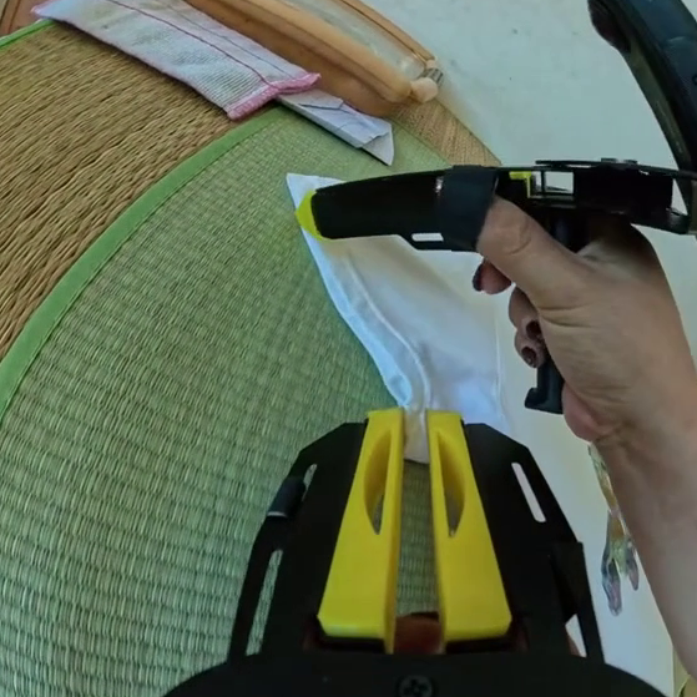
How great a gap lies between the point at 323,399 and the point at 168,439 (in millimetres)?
80

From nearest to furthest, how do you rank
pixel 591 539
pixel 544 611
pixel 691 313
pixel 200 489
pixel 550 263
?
pixel 544 611 < pixel 550 263 < pixel 200 489 < pixel 591 539 < pixel 691 313

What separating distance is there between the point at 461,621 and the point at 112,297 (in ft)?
0.593

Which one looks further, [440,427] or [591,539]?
[591,539]

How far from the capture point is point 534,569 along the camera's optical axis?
0.184ft

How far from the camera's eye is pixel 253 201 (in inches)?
8.91

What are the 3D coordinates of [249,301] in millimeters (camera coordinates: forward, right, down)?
(190, -53, -26)

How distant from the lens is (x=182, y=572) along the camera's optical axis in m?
0.109

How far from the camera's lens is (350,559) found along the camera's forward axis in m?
0.067

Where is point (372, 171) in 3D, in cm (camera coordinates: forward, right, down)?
(33.4, 1.7, -17.5)

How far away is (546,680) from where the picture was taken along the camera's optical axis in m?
0.032

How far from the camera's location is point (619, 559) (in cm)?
28.6

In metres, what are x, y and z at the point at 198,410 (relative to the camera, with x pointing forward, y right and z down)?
(0.148, -0.066, 0.024)

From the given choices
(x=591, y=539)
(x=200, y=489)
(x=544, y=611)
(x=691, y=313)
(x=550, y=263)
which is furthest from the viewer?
(x=691, y=313)

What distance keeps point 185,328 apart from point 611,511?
0.470 meters

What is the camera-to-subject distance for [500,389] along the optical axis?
0.897 feet

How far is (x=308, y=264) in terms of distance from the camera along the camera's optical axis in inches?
8.89

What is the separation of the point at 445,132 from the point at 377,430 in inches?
24.69

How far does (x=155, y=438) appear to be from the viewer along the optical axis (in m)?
0.131

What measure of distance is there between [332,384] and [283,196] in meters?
0.143

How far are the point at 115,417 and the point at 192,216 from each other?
0.121 meters

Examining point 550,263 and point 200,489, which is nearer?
point 550,263
